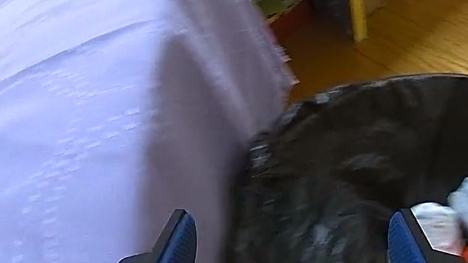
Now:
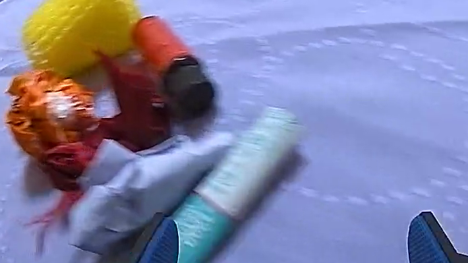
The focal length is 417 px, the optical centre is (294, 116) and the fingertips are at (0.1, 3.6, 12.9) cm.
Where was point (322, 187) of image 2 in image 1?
out of view
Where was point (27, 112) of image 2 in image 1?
out of view
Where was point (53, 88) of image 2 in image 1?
out of view
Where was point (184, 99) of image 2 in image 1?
out of view
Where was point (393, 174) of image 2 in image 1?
[17, 174]
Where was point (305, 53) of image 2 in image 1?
[4, 95]
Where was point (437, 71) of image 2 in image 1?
[70, 84]
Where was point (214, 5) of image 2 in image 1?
out of view
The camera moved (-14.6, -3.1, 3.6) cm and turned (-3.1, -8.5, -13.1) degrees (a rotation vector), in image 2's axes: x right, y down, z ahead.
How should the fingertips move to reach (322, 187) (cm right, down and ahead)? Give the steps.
In image 1: out of view, so can't triangulate
Estimated depth ≈ 15.2 cm
Right of the camera = (x - centre x) × depth / focal length = (322 - 294) × 15.2 / 417 = 1.0 cm
Down from the camera = (y - centre y) × depth / focal length = (187 - 116) × 15.2 / 417 = 2.6 cm
Offset = (right, down, depth) - fingertips = (1.0, 2.6, 15.2) - (0.1, 3.6, 12.9) = (0.9, -1.0, 2.3) cm
Between the fingers? no
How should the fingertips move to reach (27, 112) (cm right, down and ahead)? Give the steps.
In image 1: out of view, so can't triangulate
Estimated depth ≈ 16.6 cm
Right of the camera ≈ -12.4 cm
Down from the camera ≈ -0.2 cm
Offset = (right, down, depth) - fingertips = (-12.4, -0.2, 16.6) - (0.1, 3.6, 12.9) = (-12.5, -3.8, 3.7) cm
Between the fingers? no
